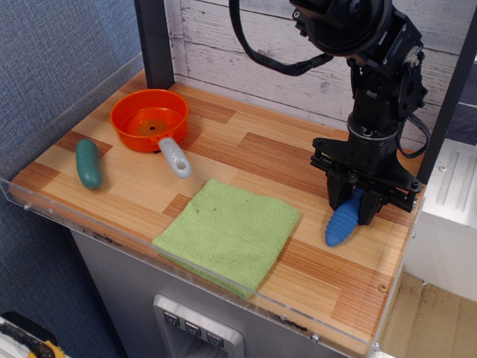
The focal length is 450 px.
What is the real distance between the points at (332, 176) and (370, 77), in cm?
10.1
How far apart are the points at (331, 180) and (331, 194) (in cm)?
1.9
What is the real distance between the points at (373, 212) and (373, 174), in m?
0.040
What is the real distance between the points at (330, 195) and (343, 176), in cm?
2.7
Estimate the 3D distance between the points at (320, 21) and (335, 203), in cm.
22.5
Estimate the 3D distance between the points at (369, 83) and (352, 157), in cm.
6.9
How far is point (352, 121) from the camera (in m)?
0.363
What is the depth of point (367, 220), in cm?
41.6
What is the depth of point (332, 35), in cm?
24.9
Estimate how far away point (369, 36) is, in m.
0.243
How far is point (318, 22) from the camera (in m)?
0.245
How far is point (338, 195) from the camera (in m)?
0.423
